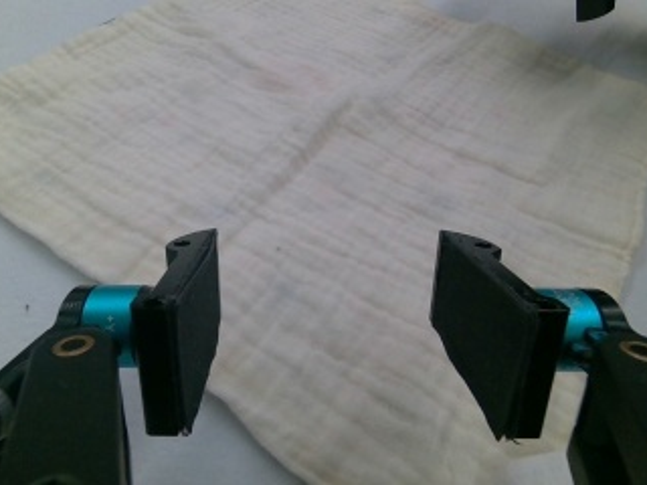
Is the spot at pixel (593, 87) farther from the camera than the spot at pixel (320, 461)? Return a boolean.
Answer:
true
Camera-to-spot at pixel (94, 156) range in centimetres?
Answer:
19.0 centimetres
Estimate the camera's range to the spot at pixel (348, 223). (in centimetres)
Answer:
18.7 centimetres
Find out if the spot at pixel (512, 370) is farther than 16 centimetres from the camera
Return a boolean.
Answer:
false
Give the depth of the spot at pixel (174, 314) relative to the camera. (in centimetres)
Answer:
7.0 centimetres
